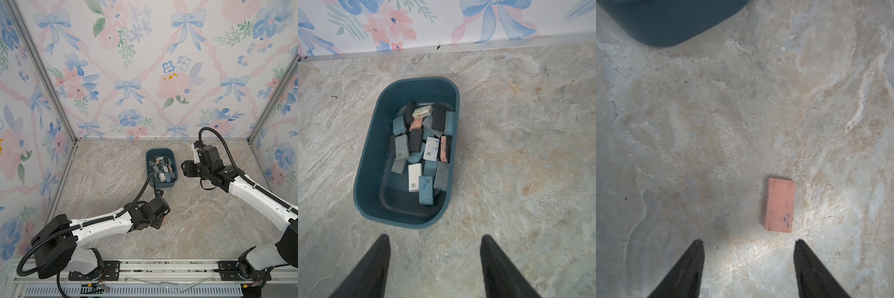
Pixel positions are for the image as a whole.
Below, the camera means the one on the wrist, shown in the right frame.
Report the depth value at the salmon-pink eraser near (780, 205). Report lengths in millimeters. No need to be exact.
From the viewpoint of this photo, the salmon-pink eraser near (780, 205) is 152 millimeters away.
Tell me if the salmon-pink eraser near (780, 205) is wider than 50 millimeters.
no
